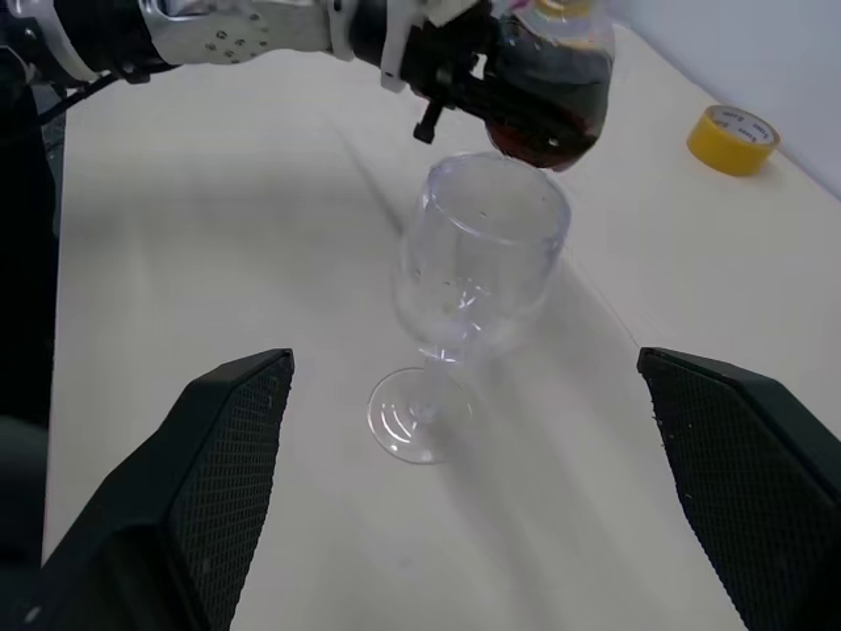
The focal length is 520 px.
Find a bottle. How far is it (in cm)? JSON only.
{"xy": [556, 51], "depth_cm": 28.1}
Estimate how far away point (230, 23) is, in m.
0.31
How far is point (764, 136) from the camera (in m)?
0.57
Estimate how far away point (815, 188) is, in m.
0.60
